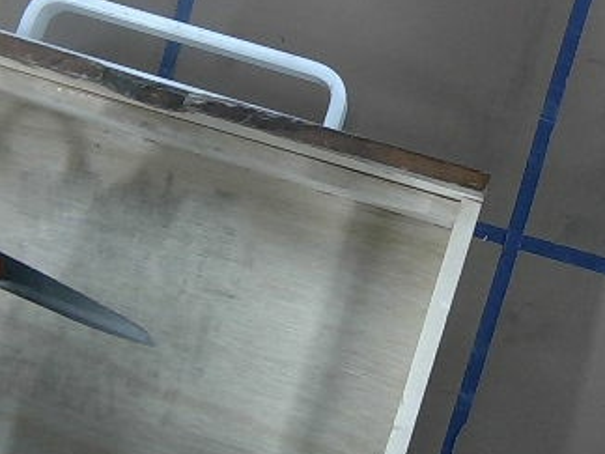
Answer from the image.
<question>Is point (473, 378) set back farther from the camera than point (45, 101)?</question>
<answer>yes</answer>
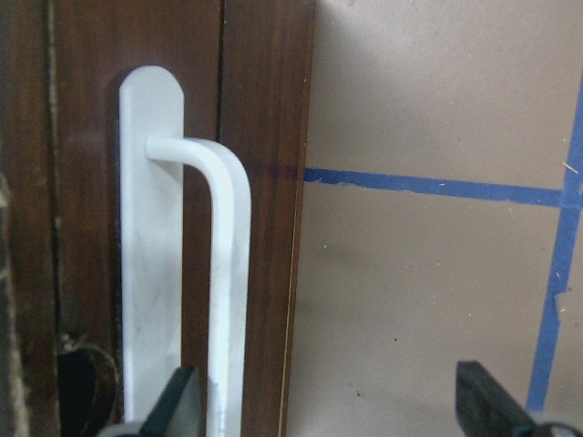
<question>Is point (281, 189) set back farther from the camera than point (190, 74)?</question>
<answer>yes</answer>
